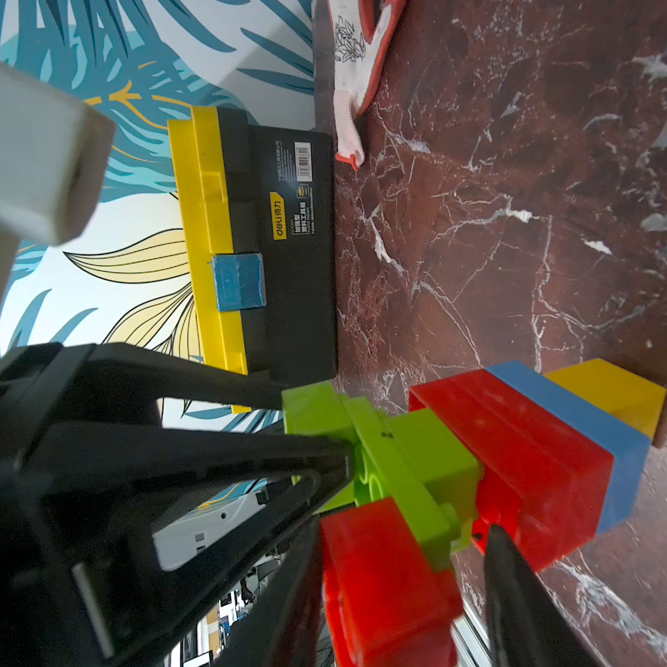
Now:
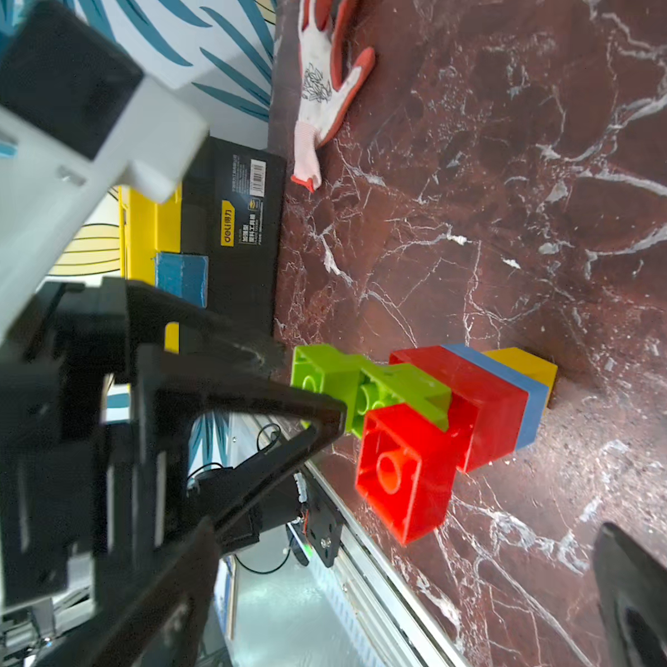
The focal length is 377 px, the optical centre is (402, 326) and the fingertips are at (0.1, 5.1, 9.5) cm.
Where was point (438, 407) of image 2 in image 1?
[441, 503]
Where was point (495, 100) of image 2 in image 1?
[565, 3]
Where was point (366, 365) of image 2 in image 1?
[364, 417]
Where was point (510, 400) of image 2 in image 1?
[581, 476]
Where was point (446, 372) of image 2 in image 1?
[482, 423]
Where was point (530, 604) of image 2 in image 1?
out of view
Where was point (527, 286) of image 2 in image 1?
[623, 280]
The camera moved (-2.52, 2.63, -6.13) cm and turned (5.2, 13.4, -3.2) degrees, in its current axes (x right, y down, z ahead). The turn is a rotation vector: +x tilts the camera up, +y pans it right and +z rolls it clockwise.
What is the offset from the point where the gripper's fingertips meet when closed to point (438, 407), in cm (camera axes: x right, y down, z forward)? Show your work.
Same point in image 1: (441, 503)
Lens distortion: small
Without the rotation = (441, 503) rotated by (-5.2, -13.4, 3.2) degrees = (341, 548)
Disparity in y = 548 - 407 = 141 px
Pixels from centre = 548 - 326 = 222 px
Depth = (focal length * move down - pixels from centre * move ahead) / disparity = (377 * 2.63 - 222 * (-6.13)) / 141 = (991.51 - (-1360.86)) / 141 = 2352.37 / 141 = 16.7 cm
Right of the camera: about 1.6 cm
Down from the camera: about 3.3 cm
From the fingertips = (right, down, depth) - fingertips = (1.6, 3.3, 16.7) - (0.1, 5.1, 9.5) = (1.5, -1.8, 7.2) cm
Between the fingers? no
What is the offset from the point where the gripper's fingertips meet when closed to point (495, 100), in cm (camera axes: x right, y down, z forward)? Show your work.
Same point in image 1: (565, 3)
Lens distortion: small
Without the rotation = (565, 3) rotated by (-5.2, -13.4, 3.2) degrees = (476, 83)
Disparity in x = 476 - 495 = -19 px
Pixels from centre = 476 - 402 = 74 px
Depth = (focal length * move right - pixels from centre * move ahead) / disparity = (377 * (-2.52) - 74 * (-6.13)) / (-19) = (-950.04 - (-453.62)) / (-19) = -496.42 / (-19) = 26.1 cm
Right of the camera: about 6.4 cm
Down from the camera: about -14.7 cm
From the fingertips = (right, down, depth) - fingertips = (6.4, -14.7, 26.1) - (0.1, 5.1, 9.5) = (6.3, -19.8, 16.6) cm
Between the fingers? no
